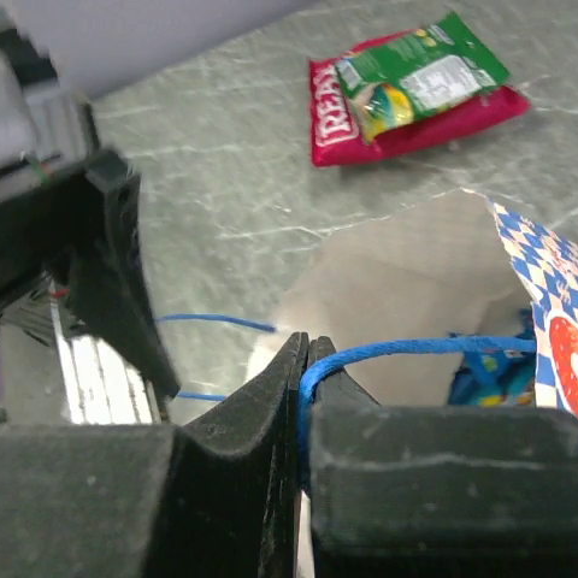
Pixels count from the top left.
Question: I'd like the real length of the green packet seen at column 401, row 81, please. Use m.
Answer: 0.171m

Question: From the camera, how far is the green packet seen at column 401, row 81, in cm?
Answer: 53.2cm

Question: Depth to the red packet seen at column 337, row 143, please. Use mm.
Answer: 544mm

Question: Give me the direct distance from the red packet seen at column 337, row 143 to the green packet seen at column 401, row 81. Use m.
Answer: 0.099m

